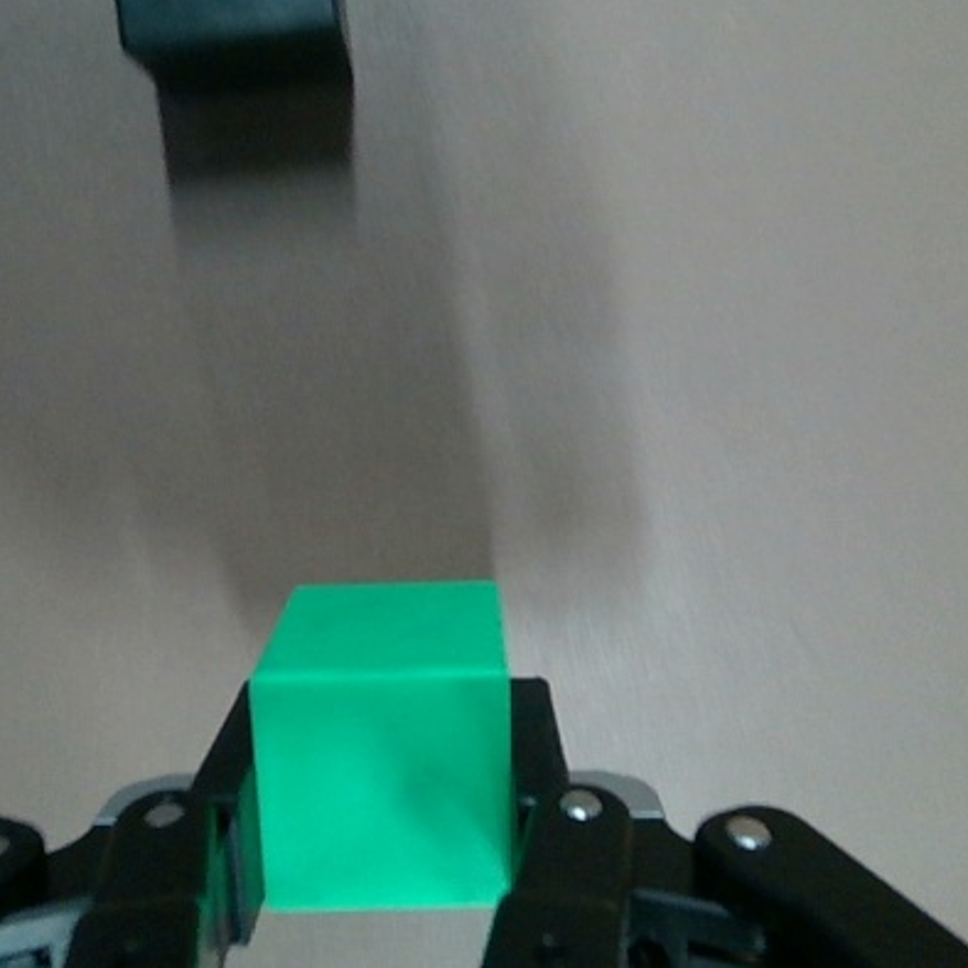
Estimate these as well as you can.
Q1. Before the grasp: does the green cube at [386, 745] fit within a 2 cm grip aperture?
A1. No.

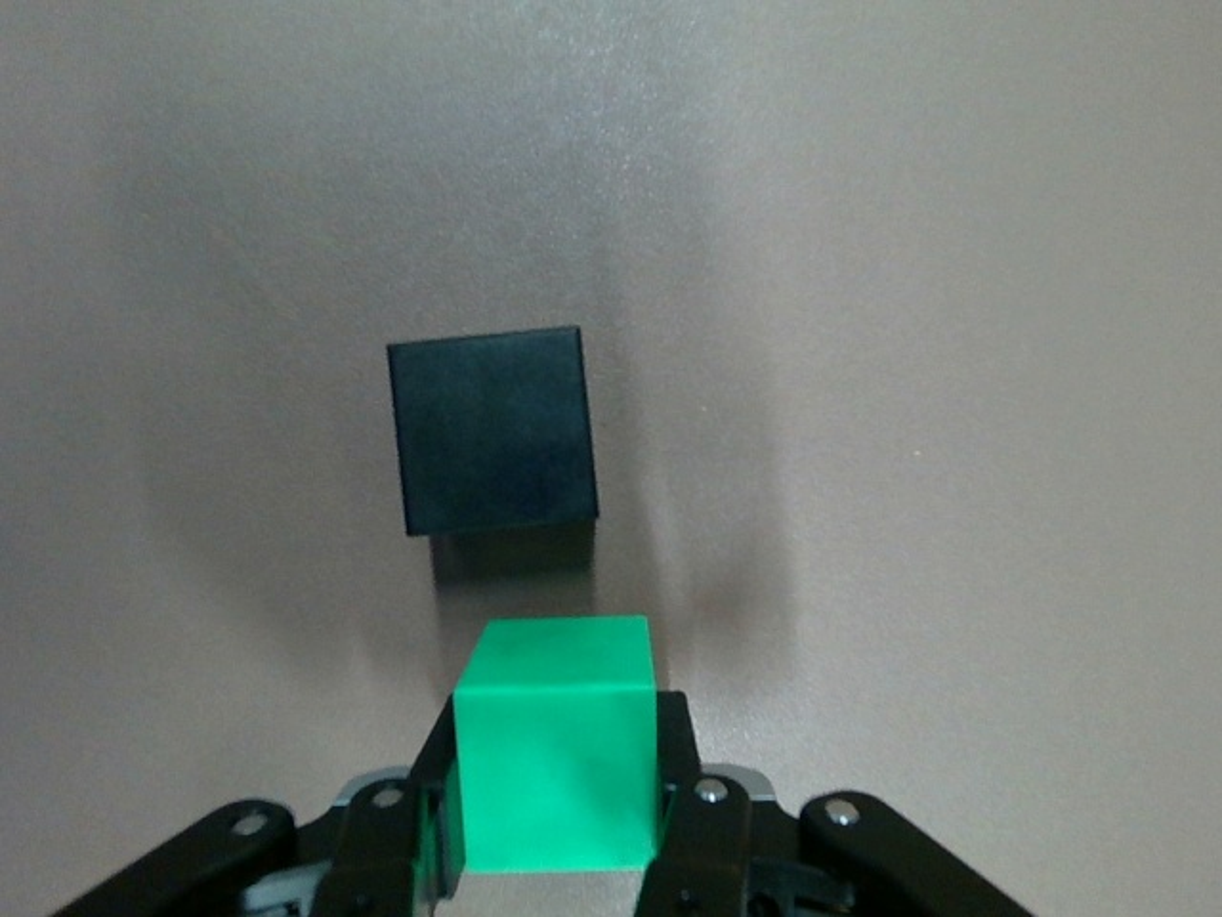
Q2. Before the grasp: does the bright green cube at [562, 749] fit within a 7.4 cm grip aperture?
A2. Yes.

